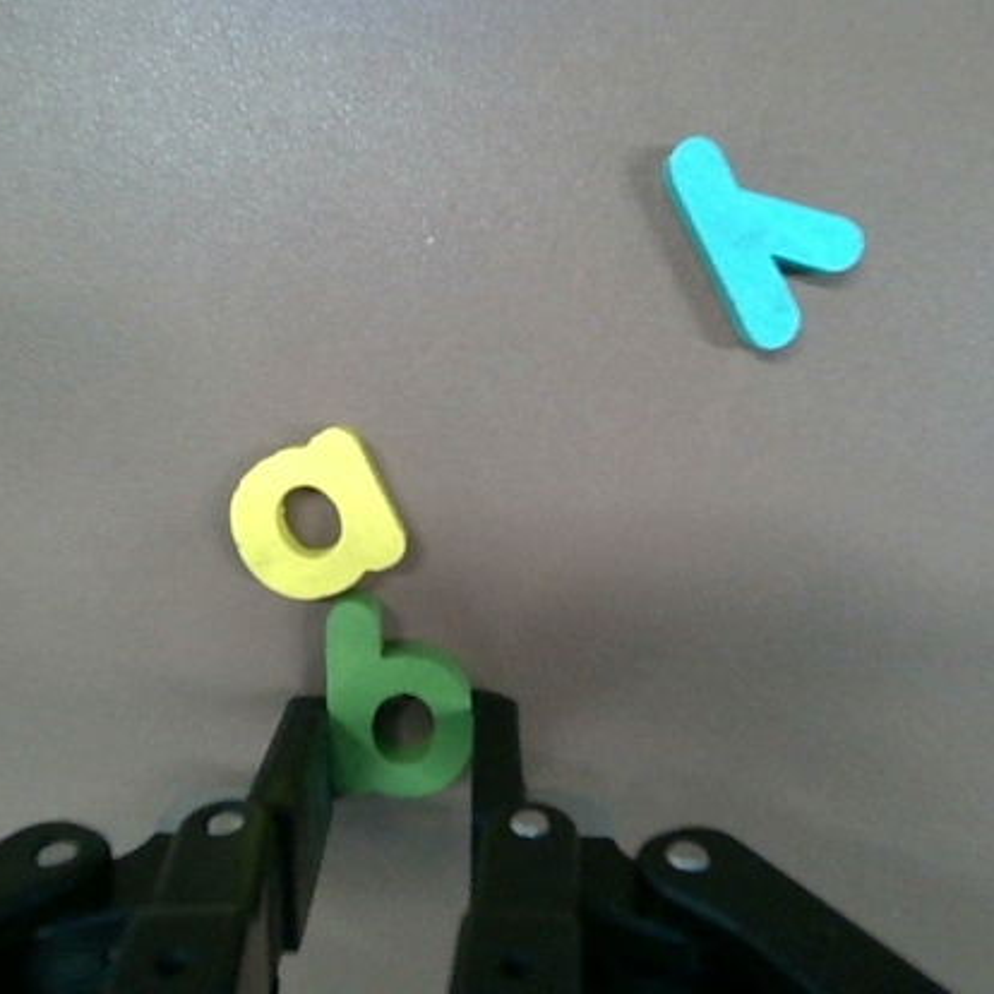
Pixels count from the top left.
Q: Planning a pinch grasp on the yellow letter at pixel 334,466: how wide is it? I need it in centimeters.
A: Approx. 2.6 centimeters
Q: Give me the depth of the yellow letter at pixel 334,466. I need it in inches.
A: Approx. 5.9 inches
